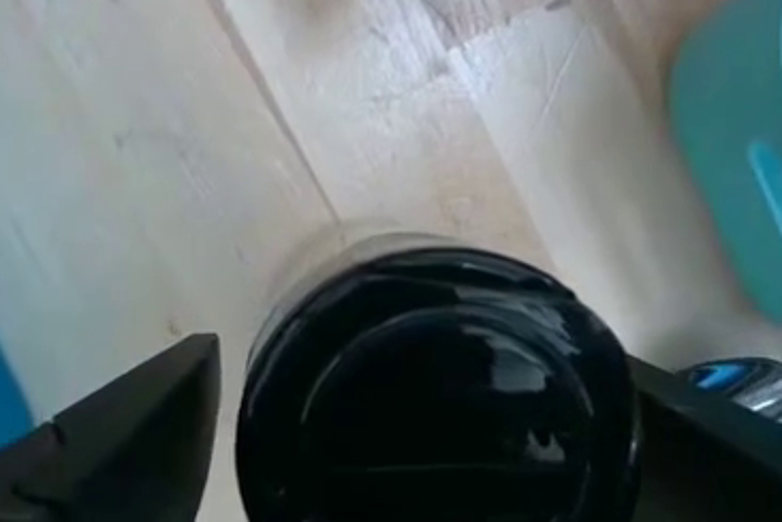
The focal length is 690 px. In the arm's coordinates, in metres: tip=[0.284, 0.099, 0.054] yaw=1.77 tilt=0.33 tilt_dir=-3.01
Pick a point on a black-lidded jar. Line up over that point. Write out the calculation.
Black-lidded jar: pixel (441, 431)
Going straight down, the gripper lands at: (401, 366)
Error right in the picture ≈ 0.000 m
Error up in the picture ≈ 0.000 m
Picture right, in the arm's axes = (cos(yaw), sin(yaw)) = (cos(1.77), sin(1.77)) = (-0.198, 0.980)
Picture up, in the arm's axes = (-sin(yaw), cos(yaw)) = (-0.980, -0.198)
Move = error right * picture right + error up * picture up = 0.000 * (-0.198, 0.980) + 0.000 * (-0.980, -0.198) = (0.000, 0.000) m
Goal = tip + move = (0.284, 0.099) + (0.000, 0.000) = (0.284, 0.099) m
Distance to move = sqrt(0.000^2 + 0.000^2) = 0.000 m
Already lined up (within 0.02 m)? 0.000 < 0.02, so yes
